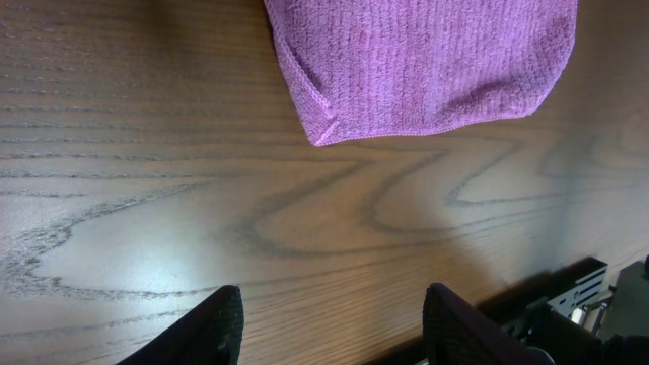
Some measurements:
Query: Assess if the point at (x=245, y=252) is at a larger distance from the camera than the point at (x=93, y=40). True or false?
Result: true
Query: the point at (x=119, y=70) or the point at (x=632, y=204) nearer to camera
Result: the point at (x=119, y=70)
Query: depth of the point at (x=538, y=343)
(in centimetres)
Result: about 40.4 centimeters
Query: In the actual world, the point at (x=51, y=98) is how far from the point at (x=245, y=252) (centimetres)?
Result: about 13.0 centimeters
Query: Of the two, the point at (x=417, y=220) and the point at (x=51, y=98), which is closest to the camera?
Result: the point at (x=51, y=98)
Query: How far is the point at (x=417, y=220) away from the point at (x=538, y=343) (centimetres)?
Result: about 27.4 centimeters
Query: The point at (x=119, y=70) and the point at (x=93, y=40): distance (centimetres)?
Result: about 1.5 centimeters
